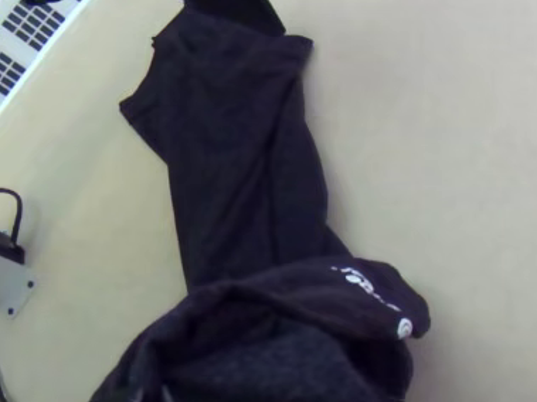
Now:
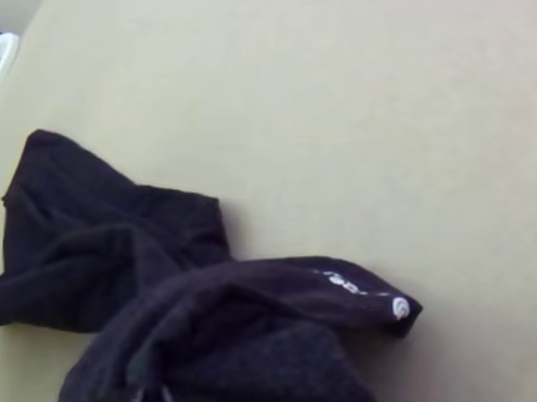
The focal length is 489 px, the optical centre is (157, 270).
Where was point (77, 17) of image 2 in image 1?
out of view
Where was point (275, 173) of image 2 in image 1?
[453, 89]
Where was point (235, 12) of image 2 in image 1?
out of view
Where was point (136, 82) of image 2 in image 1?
out of view
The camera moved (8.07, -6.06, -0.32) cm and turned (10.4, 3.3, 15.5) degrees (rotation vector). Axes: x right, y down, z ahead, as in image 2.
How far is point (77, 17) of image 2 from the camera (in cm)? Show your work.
Same point in image 1: out of view, so can't triangulate
Depth ≈ 59.4 cm
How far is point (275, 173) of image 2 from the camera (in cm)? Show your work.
Same point in image 1: (453, 89)
Lens distortion: too large to triangulate
Depth ≈ 32.9 cm
